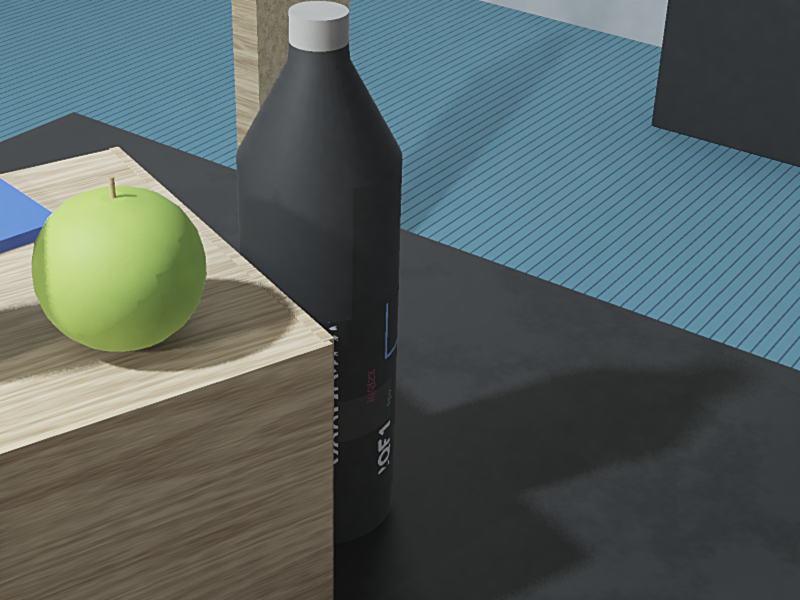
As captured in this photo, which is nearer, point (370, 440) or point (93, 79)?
point (370, 440)

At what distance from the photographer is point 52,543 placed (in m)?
0.589

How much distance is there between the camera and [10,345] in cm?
62.3

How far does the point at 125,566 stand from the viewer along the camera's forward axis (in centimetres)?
62.0

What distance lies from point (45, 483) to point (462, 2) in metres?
3.831

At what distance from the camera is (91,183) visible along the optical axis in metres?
0.772

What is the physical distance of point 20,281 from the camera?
2.210ft

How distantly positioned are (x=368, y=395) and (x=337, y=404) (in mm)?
19

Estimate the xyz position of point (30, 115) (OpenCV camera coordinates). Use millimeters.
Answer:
(-946, -472, 3380)

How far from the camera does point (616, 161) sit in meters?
3.234

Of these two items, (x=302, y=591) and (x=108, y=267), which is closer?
(x=108, y=267)

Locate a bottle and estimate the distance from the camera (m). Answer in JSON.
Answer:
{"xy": [332, 241], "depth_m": 0.677}

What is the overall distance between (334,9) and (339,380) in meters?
0.199

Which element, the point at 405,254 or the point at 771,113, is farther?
the point at 771,113

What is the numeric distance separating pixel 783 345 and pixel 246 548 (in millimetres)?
2043

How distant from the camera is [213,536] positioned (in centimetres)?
64.4

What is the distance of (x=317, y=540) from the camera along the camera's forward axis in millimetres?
688

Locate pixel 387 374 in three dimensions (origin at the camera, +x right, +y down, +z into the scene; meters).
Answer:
(-0.007, 0.042, 0.747)
